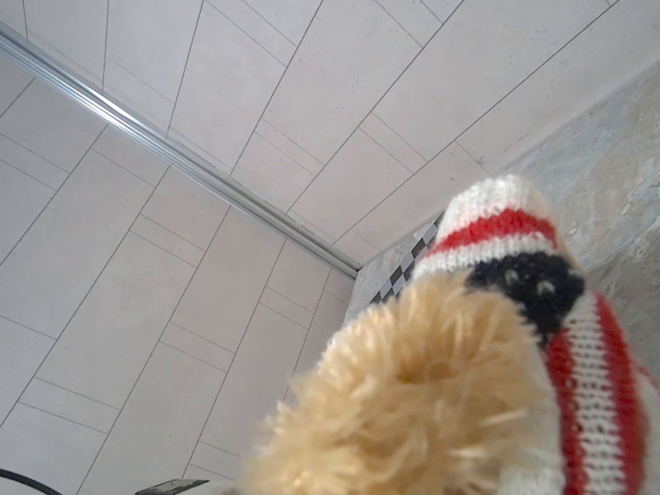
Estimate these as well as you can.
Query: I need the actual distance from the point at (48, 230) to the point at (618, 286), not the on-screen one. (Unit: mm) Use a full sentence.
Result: The 3D distance between the point at (48, 230) and the point at (618, 286) comes to 829 mm.
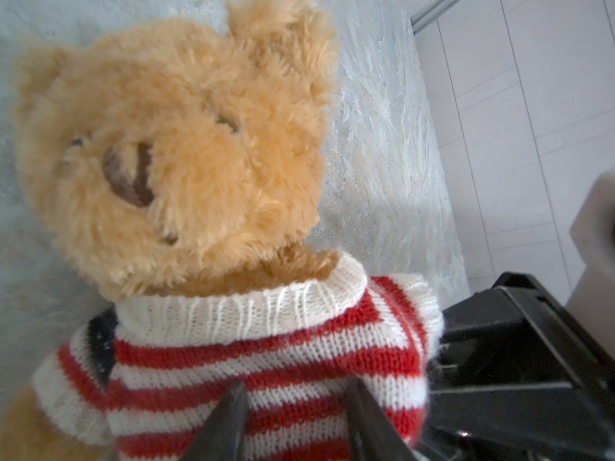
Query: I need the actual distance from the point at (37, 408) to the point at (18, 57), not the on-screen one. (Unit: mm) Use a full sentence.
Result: The 3D distance between the point at (37, 408) and the point at (18, 57) comes to 161 mm.
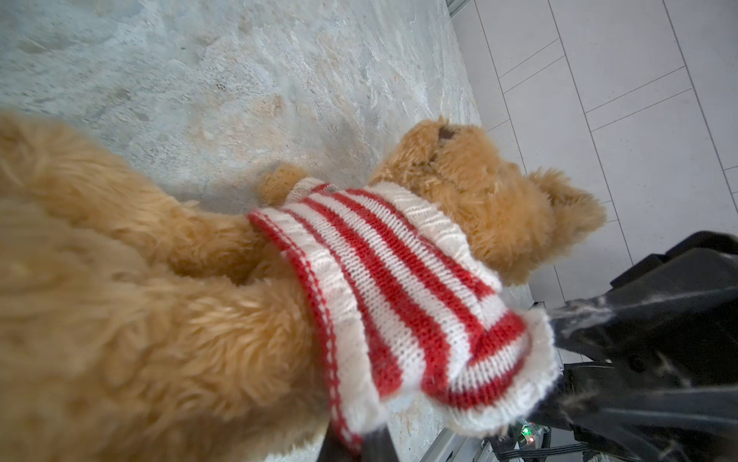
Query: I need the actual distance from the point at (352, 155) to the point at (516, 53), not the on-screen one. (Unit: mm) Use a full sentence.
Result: The 3D distance between the point at (352, 155) and the point at (516, 53) comes to 601 mm.
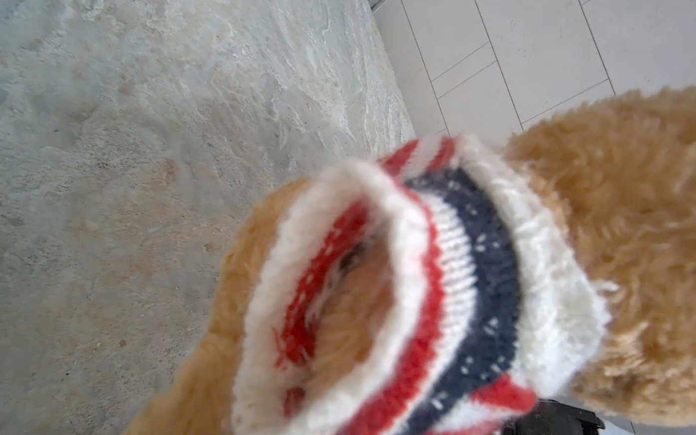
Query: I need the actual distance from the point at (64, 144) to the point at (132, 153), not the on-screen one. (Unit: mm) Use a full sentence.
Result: The 3D distance between the point at (64, 144) and the point at (132, 153) comes to 39 mm.
